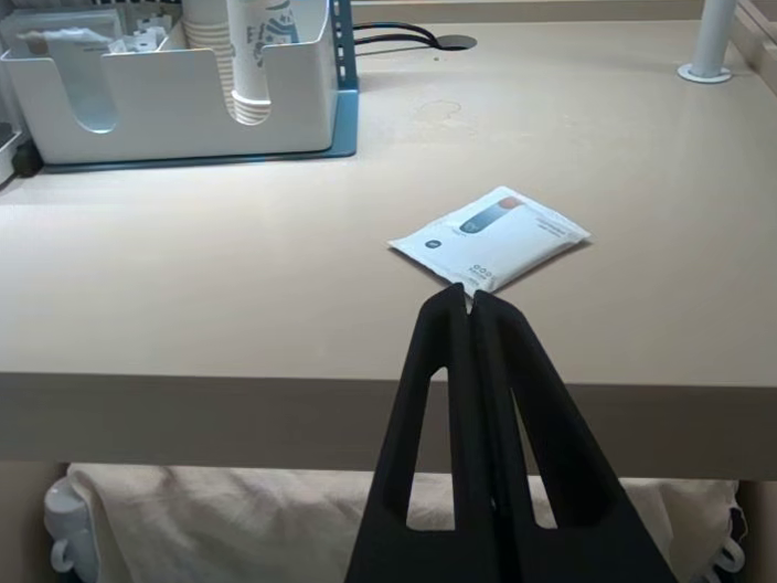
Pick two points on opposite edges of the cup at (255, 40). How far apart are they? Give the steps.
True size ≈ 5.8 cm
Opposite edges: (230, 43), (298, 36)
Size in the image = √((298 − 230)² + (43 − 36)²) = 68 px
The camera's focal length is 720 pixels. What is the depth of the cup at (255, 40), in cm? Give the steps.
Depth = focal length × true size / size in the image = 720 × 5.8 / 68 = 61.4 cm
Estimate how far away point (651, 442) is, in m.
0.470
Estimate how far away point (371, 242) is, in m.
0.563
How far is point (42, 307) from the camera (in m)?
0.518
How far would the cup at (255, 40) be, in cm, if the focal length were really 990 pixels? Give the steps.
Depth = focal length × true size / size in the image = 990 × 5.8 / 68 = 84.4 cm
